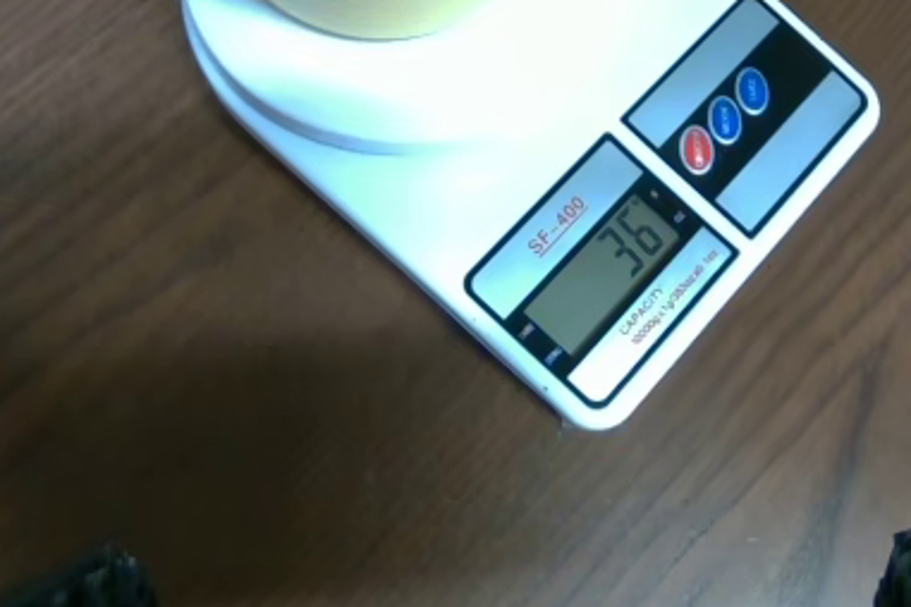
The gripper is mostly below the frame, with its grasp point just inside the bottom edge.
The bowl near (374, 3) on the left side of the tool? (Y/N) Y.
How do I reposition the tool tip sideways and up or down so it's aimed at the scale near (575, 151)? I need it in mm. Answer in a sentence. Getting the TCP in line with the scale near (575, 151) takes 17 mm right and 13 mm up.
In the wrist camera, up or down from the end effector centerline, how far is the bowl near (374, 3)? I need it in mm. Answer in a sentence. To line the gripper up with the bowl near (374, 3) in its own frame, it must move 57 mm up.
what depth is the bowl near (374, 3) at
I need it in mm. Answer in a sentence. Looking through the camera, the bowl near (374, 3) is about 209 mm away.
